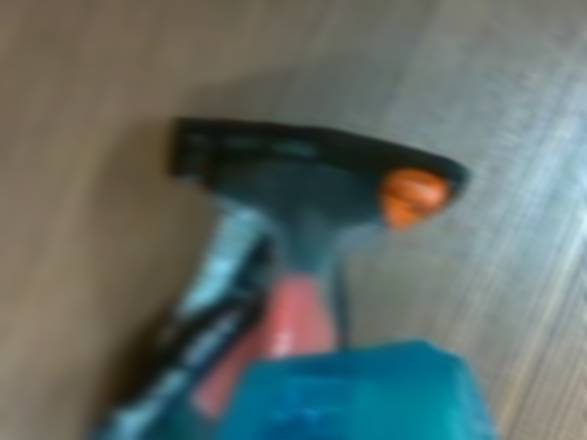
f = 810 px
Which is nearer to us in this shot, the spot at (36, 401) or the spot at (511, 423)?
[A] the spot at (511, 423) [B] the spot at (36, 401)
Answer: B
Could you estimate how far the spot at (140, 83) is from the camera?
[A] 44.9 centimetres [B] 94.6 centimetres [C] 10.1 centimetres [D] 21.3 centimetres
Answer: D
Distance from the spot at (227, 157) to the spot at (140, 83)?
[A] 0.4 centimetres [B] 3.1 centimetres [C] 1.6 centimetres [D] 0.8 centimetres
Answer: B
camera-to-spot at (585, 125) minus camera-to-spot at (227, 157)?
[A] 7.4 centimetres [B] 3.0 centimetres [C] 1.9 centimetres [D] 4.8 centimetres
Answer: D
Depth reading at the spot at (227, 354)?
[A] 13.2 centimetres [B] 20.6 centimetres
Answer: B
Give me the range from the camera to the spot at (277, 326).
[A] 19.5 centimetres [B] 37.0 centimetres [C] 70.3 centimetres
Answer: A
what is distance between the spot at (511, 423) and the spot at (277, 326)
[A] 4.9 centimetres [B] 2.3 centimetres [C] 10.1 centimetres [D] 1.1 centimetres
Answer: C
